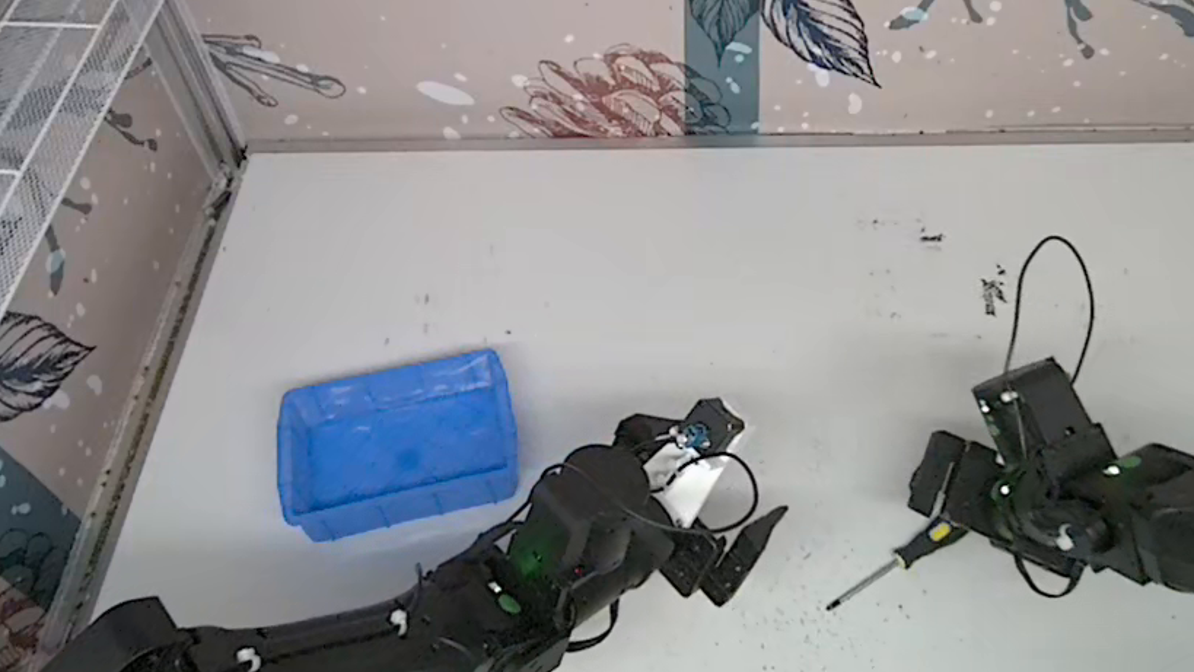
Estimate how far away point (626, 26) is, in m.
1.161
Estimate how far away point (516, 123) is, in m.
1.257
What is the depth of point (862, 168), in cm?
125.7
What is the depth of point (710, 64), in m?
1.202
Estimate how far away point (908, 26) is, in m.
1.170
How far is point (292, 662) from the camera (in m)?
0.506
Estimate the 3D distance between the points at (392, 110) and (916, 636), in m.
0.803
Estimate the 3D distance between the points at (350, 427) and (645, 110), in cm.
49.5
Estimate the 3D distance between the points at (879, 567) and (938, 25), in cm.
59.2
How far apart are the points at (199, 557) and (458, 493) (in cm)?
22.7
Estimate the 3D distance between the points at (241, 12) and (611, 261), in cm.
48.2
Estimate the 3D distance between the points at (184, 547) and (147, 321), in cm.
31.7
